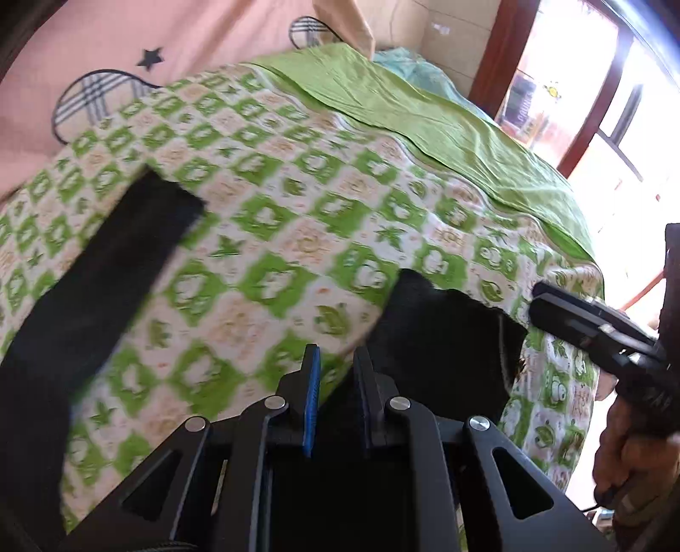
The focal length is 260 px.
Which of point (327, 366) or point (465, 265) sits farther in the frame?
point (465, 265)

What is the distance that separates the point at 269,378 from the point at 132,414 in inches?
4.07

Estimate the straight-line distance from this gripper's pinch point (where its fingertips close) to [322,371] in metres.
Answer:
0.026

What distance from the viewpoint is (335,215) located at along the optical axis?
21.0cm

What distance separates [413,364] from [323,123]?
293mm

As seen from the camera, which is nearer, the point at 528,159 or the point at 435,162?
the point at 435,162

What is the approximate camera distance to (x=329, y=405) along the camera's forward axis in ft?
0.438

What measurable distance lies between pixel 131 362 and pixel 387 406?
6.75 inches

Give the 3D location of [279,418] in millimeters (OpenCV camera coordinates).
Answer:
(-17, 41, 71)

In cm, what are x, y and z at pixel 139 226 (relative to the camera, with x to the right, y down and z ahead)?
(-16.1, -4.9, 16.8)

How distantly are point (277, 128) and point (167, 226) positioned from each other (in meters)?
0.178

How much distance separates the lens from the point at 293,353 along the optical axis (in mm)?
154

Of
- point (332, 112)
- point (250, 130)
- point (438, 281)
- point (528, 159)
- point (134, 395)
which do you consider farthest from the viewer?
point (528, 159)

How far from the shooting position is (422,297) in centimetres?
16.1

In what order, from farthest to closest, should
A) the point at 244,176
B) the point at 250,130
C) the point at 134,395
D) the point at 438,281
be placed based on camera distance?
the point at 250,130, the point at 244,176, the point at 438,281, the point at 134,395

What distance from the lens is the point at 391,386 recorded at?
0.088 m

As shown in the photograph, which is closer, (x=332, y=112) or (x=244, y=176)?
(x=244, y=176)

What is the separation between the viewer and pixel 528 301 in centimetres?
18.4

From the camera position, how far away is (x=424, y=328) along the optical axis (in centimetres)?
15.1

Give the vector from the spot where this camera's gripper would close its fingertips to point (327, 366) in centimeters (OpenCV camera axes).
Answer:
(-0.4, 1.4, 2.1)

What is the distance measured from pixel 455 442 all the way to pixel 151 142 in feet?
1.189

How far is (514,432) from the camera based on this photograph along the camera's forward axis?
0.426ft

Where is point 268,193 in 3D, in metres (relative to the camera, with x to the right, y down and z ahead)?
(-0.058, -0.080, 0.214)

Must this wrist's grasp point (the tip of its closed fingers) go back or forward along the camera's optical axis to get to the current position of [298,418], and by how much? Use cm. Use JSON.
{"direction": "back", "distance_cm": 5.8}

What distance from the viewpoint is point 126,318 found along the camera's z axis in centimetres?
14.9

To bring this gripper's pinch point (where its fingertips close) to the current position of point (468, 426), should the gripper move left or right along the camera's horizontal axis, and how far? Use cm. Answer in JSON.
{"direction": "right", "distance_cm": 4.1}

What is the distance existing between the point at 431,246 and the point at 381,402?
159 millimetres
